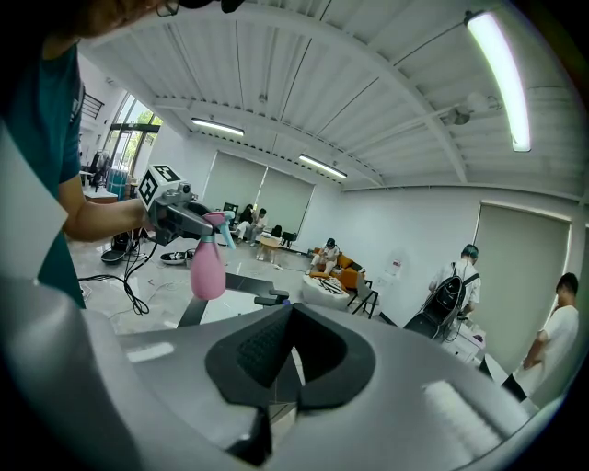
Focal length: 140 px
The z-distance from the camera to pixel (277, 275) is 3.08m.
Measured point to point, pixel (371, 252) and pixel (211, 200) are 5.29m apart.
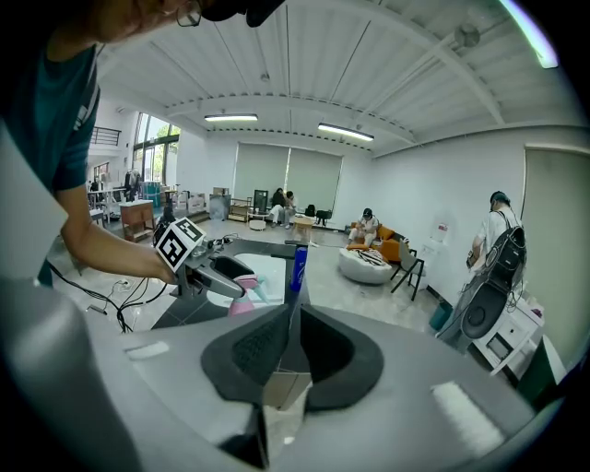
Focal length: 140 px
The z-distance from the camera to pixel (312, 162) is 4.49m.
Measured point to point, pixel (370, 231) and pixel (400, 167) are 2.00m apart.
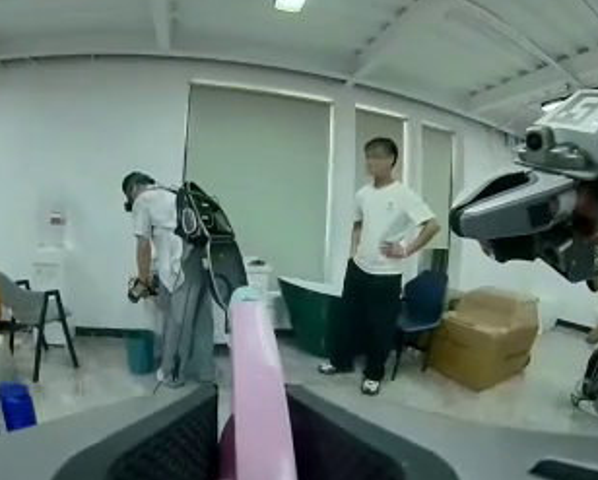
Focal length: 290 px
The z-distance from the camera to pixel (43, 362) is 1.78m.
Measured point to point, pixel (43, 362) and pixel (498, 294) are 3.96m apart.
